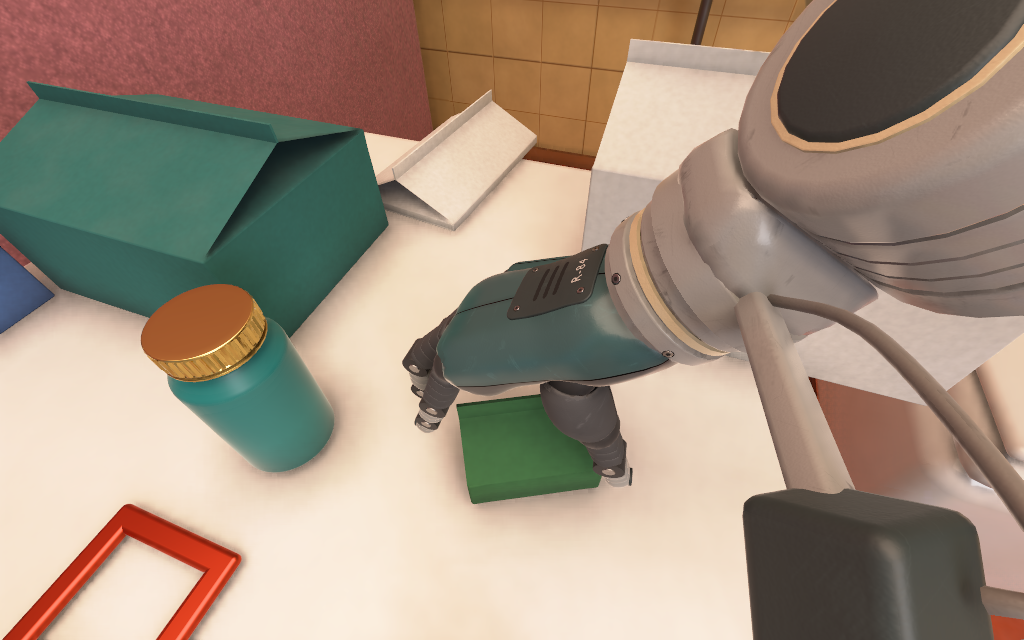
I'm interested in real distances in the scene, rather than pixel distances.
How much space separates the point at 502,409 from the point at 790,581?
0.685ft

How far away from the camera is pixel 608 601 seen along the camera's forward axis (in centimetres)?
26.4

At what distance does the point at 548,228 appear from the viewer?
49.7 centimetres

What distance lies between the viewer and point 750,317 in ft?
0.37

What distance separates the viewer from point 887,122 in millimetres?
82

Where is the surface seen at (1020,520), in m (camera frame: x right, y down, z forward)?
(0.065, 0.026, 0.058)

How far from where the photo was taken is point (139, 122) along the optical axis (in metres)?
0.36

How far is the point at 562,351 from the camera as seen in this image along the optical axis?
16.3 cm

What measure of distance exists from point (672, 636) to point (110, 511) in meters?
0.37

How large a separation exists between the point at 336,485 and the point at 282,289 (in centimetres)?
17.0

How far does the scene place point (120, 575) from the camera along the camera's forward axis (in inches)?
10.91

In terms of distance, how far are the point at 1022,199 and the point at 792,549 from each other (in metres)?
0.07

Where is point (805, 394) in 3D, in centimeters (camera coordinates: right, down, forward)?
(6.0, 1.5, 9.2)

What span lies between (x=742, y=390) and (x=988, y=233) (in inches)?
11.68

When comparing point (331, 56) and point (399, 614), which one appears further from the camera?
point (331, 56)

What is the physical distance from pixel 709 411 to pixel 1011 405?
757 millimetres

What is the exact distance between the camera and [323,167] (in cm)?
38.5

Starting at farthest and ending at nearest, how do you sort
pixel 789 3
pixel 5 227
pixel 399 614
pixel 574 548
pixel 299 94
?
pixel 789 3
pixel 299 94
pixel 5 227
pixel 574 548
pixel 399 614

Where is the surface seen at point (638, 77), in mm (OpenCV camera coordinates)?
(89, -171, 316)

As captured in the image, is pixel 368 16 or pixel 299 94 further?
pixel 368 16

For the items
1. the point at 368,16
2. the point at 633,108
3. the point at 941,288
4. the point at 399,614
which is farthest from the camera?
the point at 368,16

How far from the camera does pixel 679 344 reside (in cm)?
14.3

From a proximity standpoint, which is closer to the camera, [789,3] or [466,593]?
[466,593]
